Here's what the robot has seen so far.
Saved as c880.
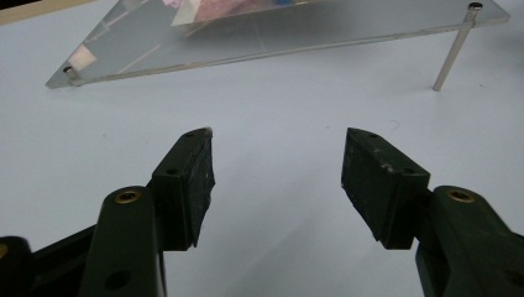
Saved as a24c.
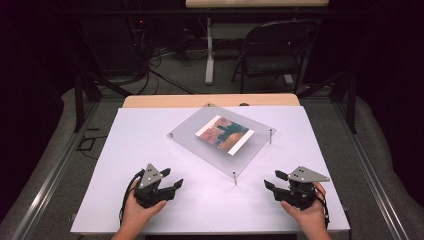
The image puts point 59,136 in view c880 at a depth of 7.6 inches.
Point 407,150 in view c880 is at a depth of 7.5 inches.
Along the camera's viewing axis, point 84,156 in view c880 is 7.2 inches out.
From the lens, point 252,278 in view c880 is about 5.3 inches away.
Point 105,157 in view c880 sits 7.2 inches from the camera.
